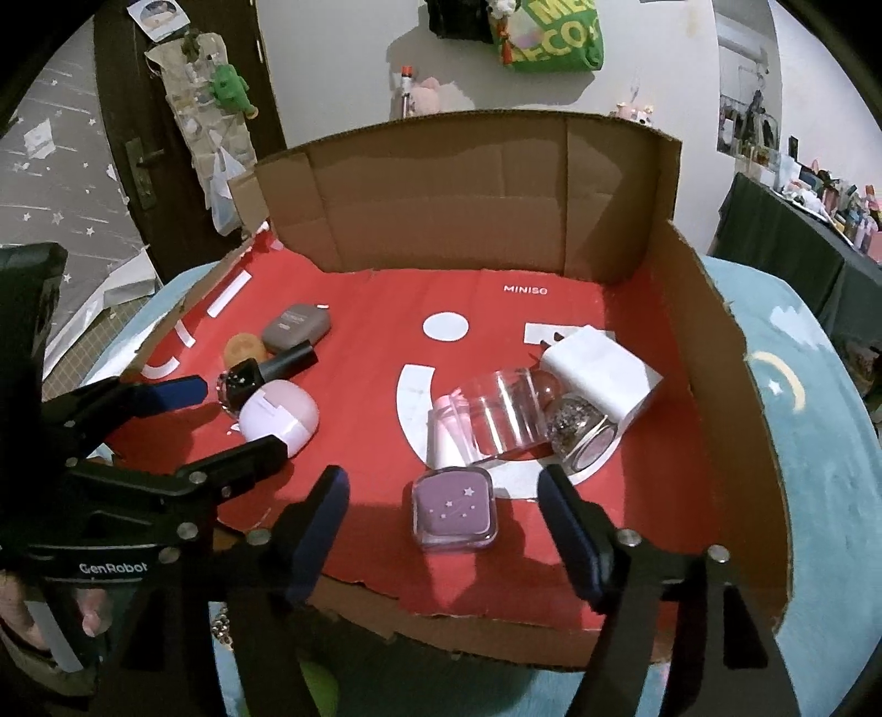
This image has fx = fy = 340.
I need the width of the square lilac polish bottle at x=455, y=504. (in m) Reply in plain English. Measured across, the square lilac polish bottle at x=455, y=504 comes to 0.034 metres.
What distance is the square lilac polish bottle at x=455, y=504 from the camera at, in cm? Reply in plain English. The estimated depth of the square lilac polish bottle at x=455, y=504 from the camera is 13.2 centimetres.
